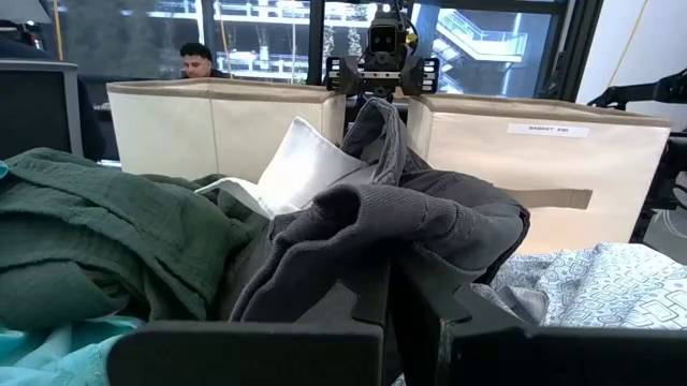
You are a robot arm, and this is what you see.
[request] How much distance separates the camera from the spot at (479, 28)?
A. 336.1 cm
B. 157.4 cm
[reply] A
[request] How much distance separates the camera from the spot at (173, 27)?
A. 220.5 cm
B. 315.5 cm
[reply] B
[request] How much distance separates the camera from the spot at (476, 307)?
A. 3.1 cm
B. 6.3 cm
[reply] B
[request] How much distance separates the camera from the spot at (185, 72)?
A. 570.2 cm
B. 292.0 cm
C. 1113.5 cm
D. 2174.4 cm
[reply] B
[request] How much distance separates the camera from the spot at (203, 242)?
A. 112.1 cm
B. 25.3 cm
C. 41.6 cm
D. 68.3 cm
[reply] B
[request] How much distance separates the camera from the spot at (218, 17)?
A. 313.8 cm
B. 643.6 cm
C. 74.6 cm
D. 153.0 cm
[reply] A
